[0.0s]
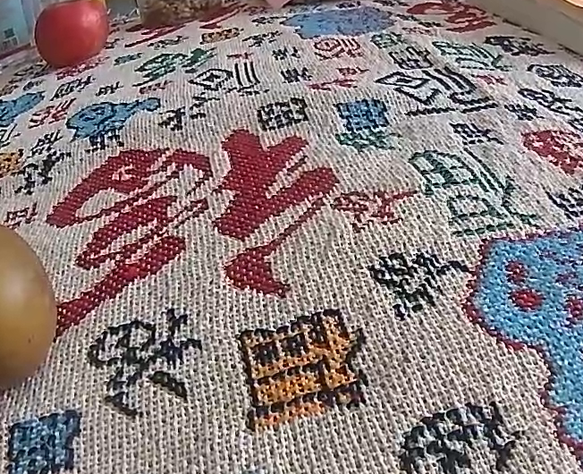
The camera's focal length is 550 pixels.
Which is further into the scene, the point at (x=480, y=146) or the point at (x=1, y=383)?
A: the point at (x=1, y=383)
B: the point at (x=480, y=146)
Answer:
B
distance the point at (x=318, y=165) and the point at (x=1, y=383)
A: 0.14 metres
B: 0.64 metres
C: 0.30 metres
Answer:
A
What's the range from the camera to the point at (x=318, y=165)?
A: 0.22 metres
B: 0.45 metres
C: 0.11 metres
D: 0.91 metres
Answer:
A
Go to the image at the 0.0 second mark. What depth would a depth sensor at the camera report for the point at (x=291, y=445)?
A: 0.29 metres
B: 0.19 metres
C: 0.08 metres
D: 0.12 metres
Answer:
D
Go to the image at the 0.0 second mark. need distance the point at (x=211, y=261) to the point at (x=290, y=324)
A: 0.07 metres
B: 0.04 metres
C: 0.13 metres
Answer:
B
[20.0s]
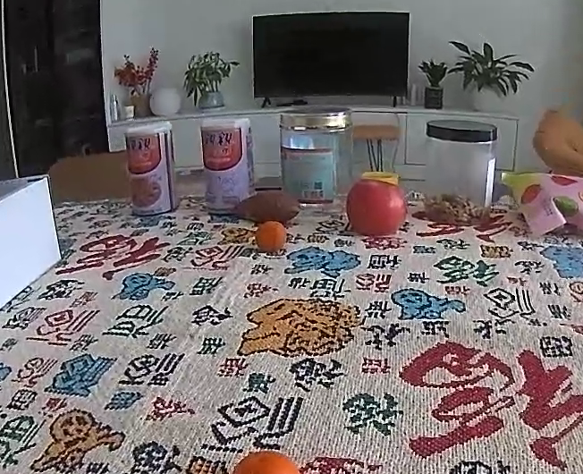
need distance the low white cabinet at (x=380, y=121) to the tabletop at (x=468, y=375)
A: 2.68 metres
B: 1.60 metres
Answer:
A
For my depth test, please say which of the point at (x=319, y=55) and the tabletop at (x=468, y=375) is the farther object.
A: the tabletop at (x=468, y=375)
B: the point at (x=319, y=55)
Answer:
B
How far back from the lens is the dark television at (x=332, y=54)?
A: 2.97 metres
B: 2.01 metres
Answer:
A
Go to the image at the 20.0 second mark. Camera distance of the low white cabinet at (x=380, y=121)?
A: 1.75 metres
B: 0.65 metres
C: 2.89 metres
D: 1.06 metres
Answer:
C
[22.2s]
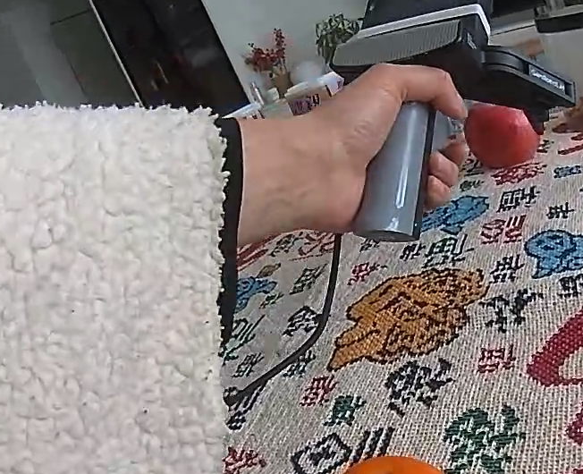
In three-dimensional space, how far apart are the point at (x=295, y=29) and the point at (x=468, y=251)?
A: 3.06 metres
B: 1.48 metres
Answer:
A
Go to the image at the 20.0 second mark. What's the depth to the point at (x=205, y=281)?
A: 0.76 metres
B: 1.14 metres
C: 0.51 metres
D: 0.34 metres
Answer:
C
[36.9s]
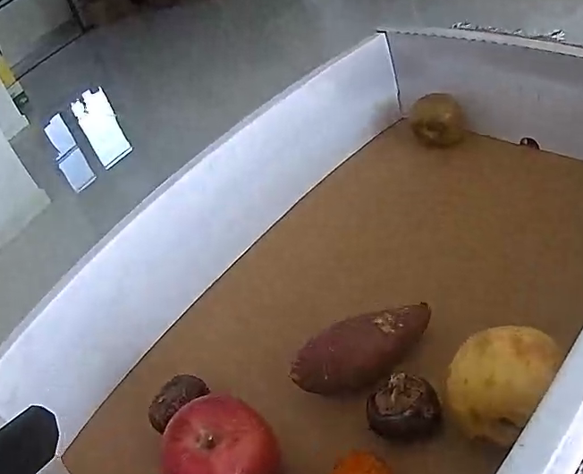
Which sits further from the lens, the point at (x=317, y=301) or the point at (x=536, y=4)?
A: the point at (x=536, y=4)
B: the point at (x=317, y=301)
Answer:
A
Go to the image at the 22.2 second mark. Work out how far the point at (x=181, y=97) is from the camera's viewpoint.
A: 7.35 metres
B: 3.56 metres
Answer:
B
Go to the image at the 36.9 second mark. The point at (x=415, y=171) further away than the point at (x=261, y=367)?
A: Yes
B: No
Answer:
A
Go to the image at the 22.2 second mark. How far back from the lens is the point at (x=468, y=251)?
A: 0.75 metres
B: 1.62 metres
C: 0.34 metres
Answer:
C
